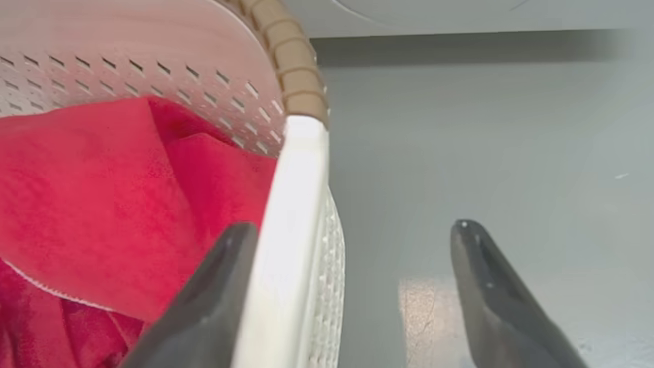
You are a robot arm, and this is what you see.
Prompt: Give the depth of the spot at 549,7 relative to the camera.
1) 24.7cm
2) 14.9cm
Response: 1

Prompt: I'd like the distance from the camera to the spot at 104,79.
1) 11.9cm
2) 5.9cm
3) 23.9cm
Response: 3

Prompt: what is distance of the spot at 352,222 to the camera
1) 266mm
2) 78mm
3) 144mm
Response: 1

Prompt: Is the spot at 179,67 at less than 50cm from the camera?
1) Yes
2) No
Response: 1

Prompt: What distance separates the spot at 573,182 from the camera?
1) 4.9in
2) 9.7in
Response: 2

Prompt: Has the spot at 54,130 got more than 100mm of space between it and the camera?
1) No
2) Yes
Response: 2

